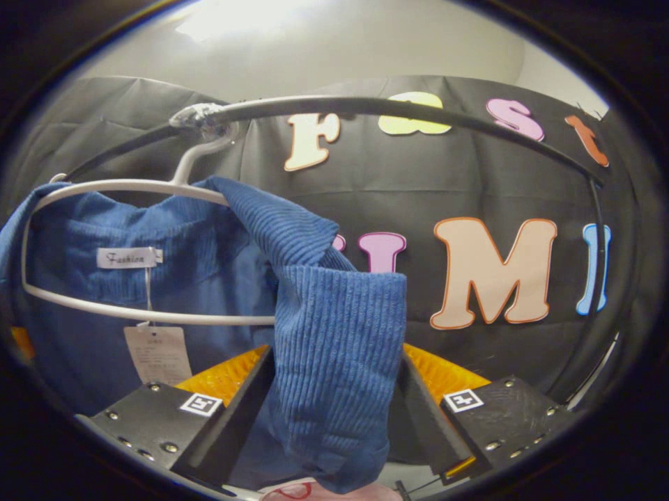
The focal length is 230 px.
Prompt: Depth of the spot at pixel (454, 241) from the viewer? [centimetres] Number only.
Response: 47.5

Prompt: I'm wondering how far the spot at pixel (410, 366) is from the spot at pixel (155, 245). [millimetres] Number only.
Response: 195

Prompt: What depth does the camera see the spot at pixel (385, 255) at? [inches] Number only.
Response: 21.4

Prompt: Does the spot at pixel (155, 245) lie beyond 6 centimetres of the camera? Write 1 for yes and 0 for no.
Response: 1

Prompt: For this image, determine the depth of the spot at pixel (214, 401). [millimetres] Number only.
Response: 59

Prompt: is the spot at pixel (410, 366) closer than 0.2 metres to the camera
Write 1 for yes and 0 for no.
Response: 1

